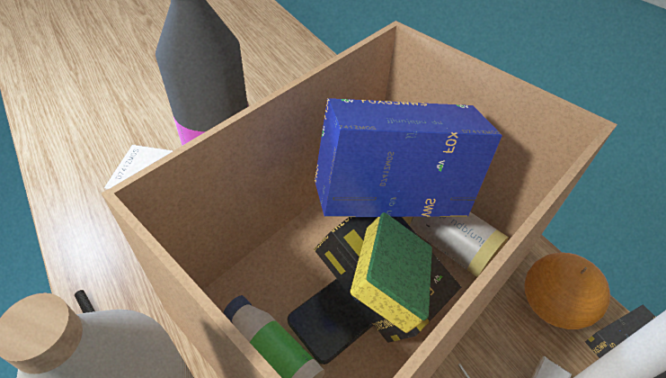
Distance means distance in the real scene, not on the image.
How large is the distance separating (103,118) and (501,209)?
63.1cm

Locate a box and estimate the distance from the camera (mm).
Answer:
[402, 158], 422 mm

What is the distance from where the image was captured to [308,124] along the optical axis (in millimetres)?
506

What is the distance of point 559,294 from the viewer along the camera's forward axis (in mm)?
483

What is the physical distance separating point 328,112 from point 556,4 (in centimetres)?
253.4

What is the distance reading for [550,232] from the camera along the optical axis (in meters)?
1.472

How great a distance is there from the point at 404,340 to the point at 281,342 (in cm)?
14.2

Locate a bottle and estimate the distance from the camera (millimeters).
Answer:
[275,346], 453 millimeters

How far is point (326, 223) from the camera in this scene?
605 mm

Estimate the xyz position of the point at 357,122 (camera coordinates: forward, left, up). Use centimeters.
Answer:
(40.4, -2.2, 6.0)

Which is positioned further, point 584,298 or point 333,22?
point 333,22

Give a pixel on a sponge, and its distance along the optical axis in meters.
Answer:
(394,274), 0.394 meters

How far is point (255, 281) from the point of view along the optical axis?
0.545 m

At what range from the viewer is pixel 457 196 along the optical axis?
0.466 metres

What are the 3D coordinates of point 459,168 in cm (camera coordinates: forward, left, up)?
(44.3, -12.4, 2.0)

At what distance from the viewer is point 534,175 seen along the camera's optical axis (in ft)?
1.684

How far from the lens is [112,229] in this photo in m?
0.588

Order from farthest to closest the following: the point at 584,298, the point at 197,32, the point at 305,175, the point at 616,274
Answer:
the point at 616,274 > the point at 305,175 > the point at 584,298 > the point at 197,32

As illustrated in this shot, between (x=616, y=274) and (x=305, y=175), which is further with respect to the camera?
(x=616, y=274)

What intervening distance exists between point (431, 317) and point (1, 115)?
1959 millimetres
